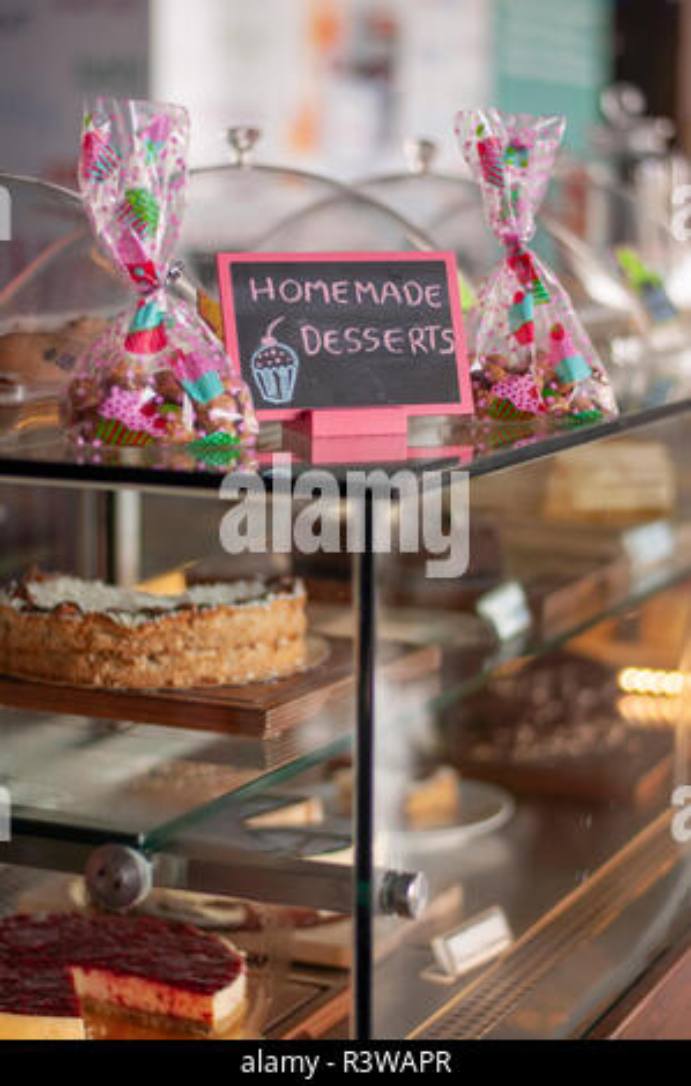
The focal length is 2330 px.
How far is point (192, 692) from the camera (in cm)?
163.1
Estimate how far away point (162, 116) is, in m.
1.572
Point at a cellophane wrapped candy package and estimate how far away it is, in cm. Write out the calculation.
Position in the image: (158, 326)
Endpoints: (125, 100), (167, 442)
Size in the image = √((167 − 125)² + (442 − 100)²) = 345 px
Physical size ≈ 23.2 cm
Depth = focal length × physical size / size in the image = 2330 × 23.2 / 345 = 156.7 cm
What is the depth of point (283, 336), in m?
1.606
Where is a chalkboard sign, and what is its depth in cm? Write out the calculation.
Position in the image: (345, 331)
Endpoints: (223, 313), (463, 345)
Size in the image = √((463 − 223)² + (345 − 313)²) = 242 px
Physical size ≈ 16.9 cm
Depth = focal length × physical size / size in the image = 2330 × 16.9 / 242 = 162.7 cm
